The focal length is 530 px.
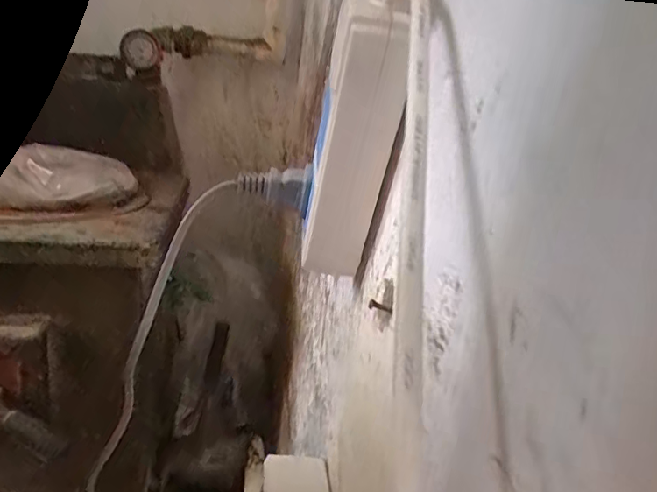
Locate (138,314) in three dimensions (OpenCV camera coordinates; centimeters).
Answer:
(-16.7, 6.1, 46.6)

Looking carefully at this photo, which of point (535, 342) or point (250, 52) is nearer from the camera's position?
point (535, 342)

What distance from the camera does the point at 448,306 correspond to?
0.169 m

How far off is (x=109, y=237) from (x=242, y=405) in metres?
0.383

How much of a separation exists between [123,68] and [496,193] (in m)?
0.780

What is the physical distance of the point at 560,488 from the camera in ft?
0.325

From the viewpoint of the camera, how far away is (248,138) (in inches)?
37.34

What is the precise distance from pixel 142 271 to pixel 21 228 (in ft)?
0.372

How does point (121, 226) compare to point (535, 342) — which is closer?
point (535, 342)

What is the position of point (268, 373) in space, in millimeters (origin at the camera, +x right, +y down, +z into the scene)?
(-86, 183, 760)

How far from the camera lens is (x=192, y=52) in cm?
87.2

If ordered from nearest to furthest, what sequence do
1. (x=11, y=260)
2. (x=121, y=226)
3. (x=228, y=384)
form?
1. (x=11, y=260)
2. (x=121, y=226)
3. (x=228, y=384)

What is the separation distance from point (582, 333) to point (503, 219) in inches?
1.64

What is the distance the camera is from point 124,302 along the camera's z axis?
46.4 centimetres

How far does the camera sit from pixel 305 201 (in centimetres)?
28.4

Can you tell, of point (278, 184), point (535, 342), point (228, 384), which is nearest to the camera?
point (535, 342)

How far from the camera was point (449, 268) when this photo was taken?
6.55 inches

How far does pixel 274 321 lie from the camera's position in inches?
29.58

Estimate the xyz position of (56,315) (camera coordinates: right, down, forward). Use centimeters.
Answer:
(-24.1, 6.2, 47.0)

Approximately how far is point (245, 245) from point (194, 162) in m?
0.298

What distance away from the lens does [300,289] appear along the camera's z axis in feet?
1.882

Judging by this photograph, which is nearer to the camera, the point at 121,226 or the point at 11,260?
the point at 11,260

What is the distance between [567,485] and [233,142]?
2.990 feet
